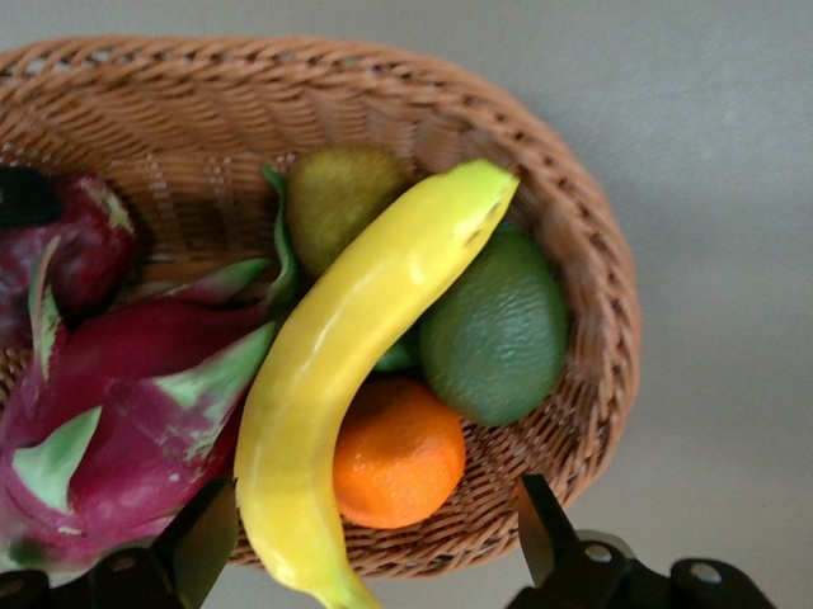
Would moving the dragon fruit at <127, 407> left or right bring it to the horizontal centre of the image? right
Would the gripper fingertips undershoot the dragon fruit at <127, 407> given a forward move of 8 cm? Nope.
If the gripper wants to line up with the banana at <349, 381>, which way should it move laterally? left
